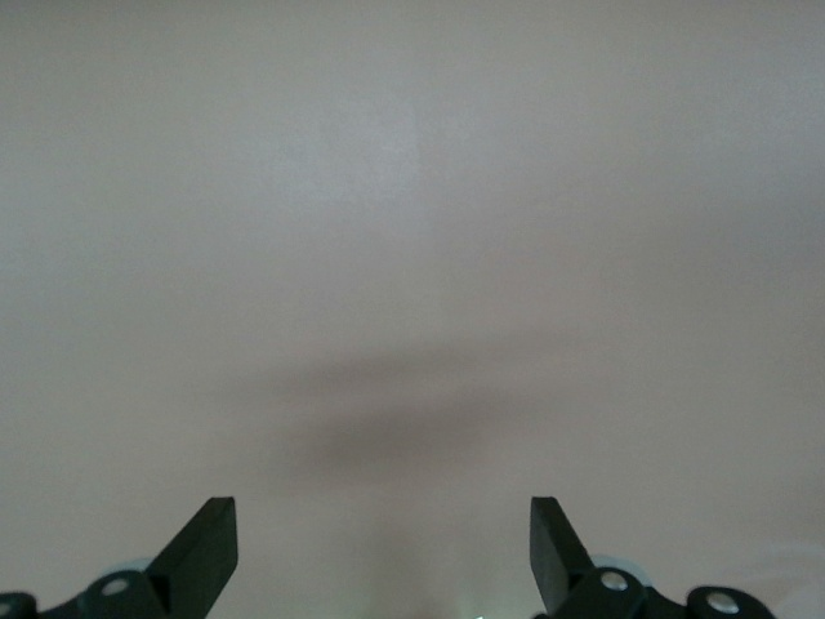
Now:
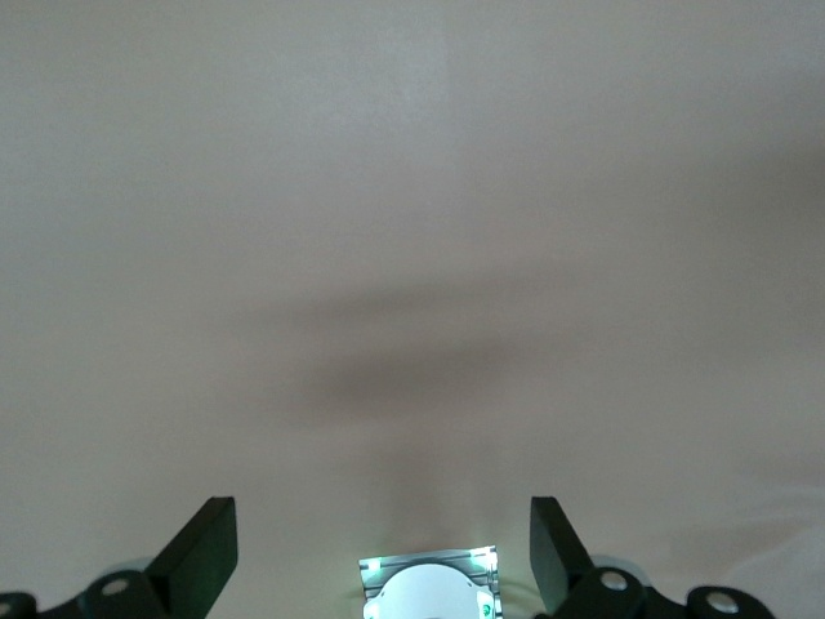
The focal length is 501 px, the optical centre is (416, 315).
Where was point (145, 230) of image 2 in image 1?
[130, 302]
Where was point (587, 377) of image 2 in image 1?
[564, 436]
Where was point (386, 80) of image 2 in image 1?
[361, 162]
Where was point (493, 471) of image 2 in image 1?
[476, 536]
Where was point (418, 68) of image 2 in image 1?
[391, 151]
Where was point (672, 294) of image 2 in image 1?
[640, 353]
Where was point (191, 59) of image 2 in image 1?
[181, 146]
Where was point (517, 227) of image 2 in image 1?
[489, 293]
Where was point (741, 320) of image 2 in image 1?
[709, 376]
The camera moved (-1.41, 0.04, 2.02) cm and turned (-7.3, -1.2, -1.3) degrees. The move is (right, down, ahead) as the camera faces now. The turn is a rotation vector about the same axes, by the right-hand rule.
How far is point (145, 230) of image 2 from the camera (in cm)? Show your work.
Same point in image 1: (130, 302)
Lens distortion: small
With the camera's turn undone = (130, 302) rotated by (7.3, 1.2, 1.3) degrees = (141, 232)
Disparity in x = 141 - 145 = -4 px, too small to triangulate
Depth by eye ≈ 56.5 cm
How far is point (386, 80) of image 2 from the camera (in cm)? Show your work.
Same point in image 1: (361, 162)
Lens distortion: small
With the camera's turn undone = (361, 162) rotated by (7.3, 1.2, 1.3) degrees = (374, 88)
Disparity in x = 374 - 386 = -12 px
Pixels from centre = 374 - 416 = -42 px
Depth = (focal length * move right - pixels from centre * move ahead) / disparity = (501 * (-1.41) - (-42) * 2.02) / (-12) = (-706.41 - (-84.84)) / (-12) = -621.57 / (-12) = 51.8 cm
